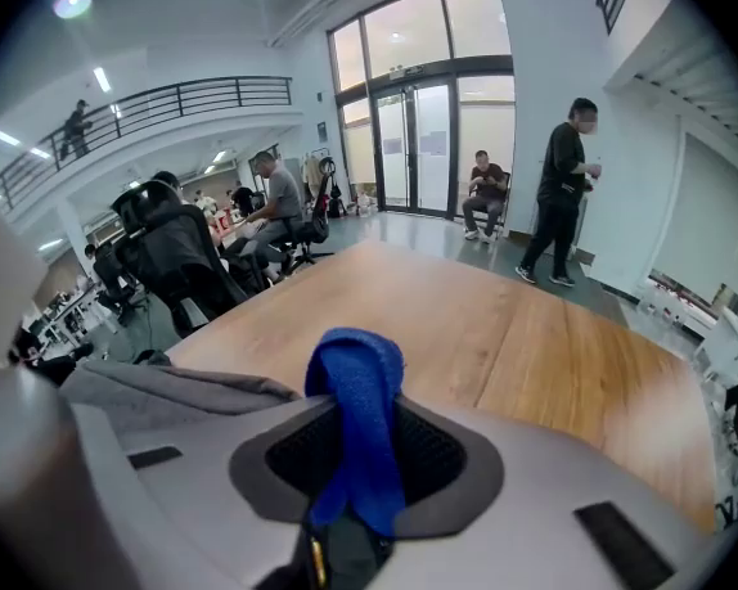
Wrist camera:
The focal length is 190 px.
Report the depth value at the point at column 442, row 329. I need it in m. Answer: approximately 0.30 metres
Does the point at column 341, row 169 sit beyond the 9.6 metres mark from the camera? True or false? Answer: false
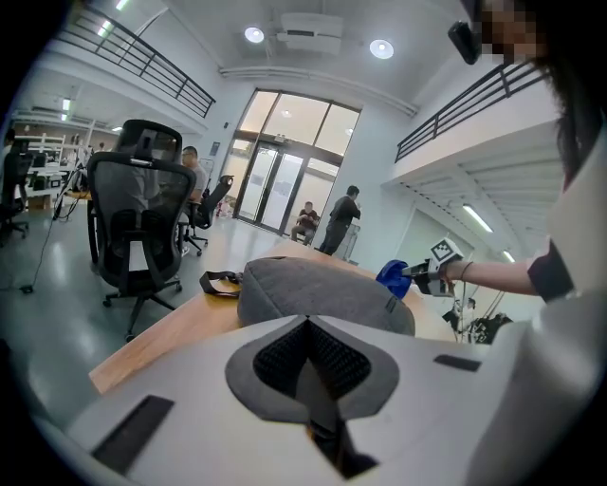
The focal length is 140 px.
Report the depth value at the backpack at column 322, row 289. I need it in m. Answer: approximately 0.19 metres
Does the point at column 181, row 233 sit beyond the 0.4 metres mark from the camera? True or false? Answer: true
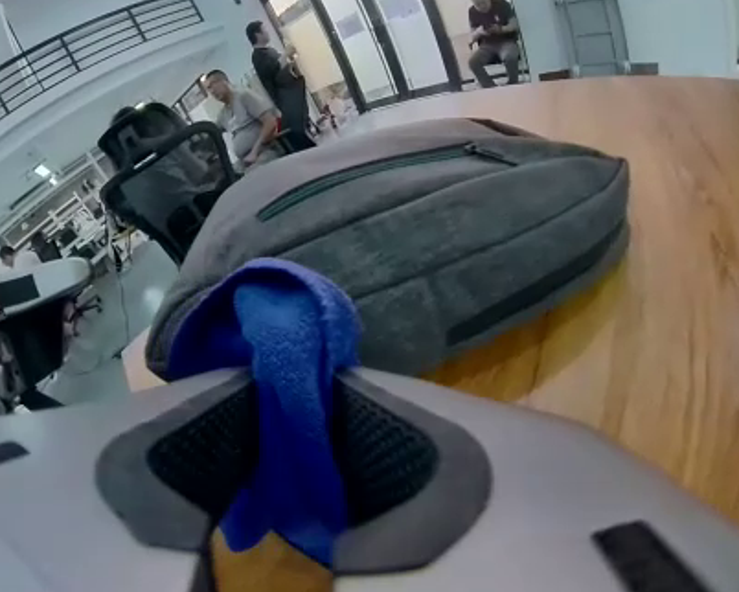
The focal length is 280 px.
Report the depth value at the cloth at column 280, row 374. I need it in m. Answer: approximately 0.10 metres
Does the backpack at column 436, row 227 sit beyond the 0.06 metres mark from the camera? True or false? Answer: true
